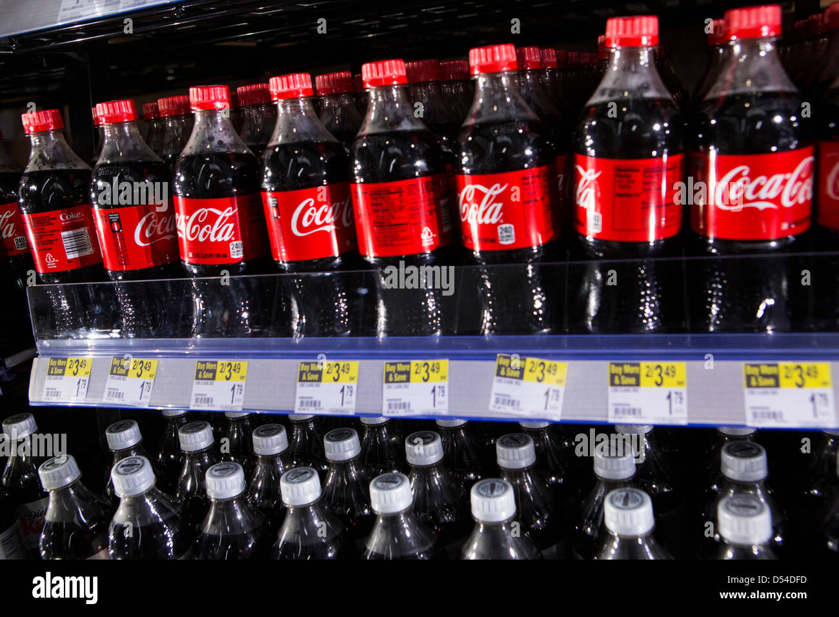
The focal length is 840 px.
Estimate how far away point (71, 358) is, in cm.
68.2
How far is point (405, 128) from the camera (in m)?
0.613
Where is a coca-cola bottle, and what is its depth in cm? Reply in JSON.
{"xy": [748, 186], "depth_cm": 50.3}
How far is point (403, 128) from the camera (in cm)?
61.3
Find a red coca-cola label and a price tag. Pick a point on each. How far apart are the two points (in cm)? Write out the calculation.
Red coca-cola label: pixel (752, 195), depth ≈ 50.3 cm
Price tag: pixel (648, 393), depth ≈ 51.0 cm
Difference in the image plane ≈ 13.4 cm
Depth difference = 51.0 − 50.3 = 0.7 cm
Distance = √(difference in the image plane² + depth difference²) = √(13.4² + 0.7²) = 13.4 cm
